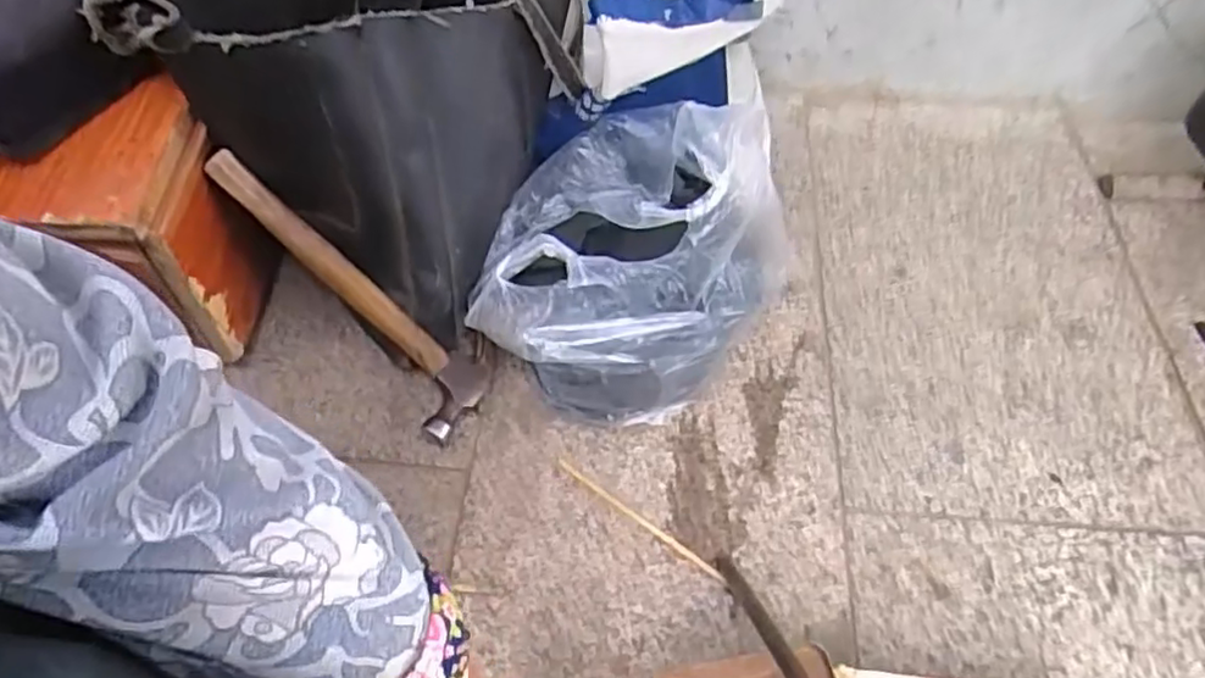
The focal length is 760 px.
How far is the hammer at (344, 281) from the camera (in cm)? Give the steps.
Opposite edges: (220, 149), (456, 427)
Actual size parallel to the image plane ≈ 29.7 cm
Size in pixels = √((456 − 220)² + (427 − 149)²) = 365 px
Depth = focal length × actual size ÷ size in pixels = 760 × 29.7 ÷ 365 = 61.8 cm
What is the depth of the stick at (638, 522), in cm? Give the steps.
Opposite edges: (557, 461), (726, 581)
Actual size parallel to the image plane ≈ 16.4 cm
Size in pixels = √((726 − 557)² + (581 − 461)²) = 207 px
Depth = focal length × actual size ÷ size in pixels = 760 × 16.4 ÷ 207 = 60.2 cm
